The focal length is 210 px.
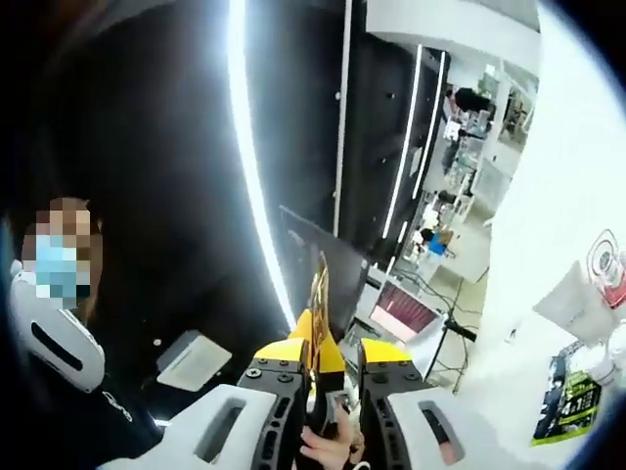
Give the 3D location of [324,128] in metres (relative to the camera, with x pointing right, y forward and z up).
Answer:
(-0.037, 2.552, 1.590)

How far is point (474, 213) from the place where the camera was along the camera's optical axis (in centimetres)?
200.2

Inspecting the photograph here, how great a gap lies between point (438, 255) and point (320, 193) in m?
2.072

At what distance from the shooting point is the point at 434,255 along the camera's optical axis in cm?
288.9

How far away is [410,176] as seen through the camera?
203.83 inches

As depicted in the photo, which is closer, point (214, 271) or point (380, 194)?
point (214, 271)

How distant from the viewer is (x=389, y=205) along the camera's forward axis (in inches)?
210.23

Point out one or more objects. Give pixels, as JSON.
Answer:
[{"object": "white box", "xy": [582, 294]}, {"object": "white counter", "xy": [558, 186]}, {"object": "green packet", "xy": [567, 401]}]

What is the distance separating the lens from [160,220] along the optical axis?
1.475m

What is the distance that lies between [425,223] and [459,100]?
323.9 cm

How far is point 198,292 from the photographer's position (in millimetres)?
2099

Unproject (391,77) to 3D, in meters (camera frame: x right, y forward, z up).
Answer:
(1.299, 2.987, 3.315)

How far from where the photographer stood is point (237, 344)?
299.2cm

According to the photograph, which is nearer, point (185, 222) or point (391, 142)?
point (185, 222)

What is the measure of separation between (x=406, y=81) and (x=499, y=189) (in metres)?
3.808

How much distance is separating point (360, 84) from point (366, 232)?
3405 millimetres

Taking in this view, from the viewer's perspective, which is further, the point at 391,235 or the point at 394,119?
the point at 391,235

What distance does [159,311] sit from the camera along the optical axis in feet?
5.540
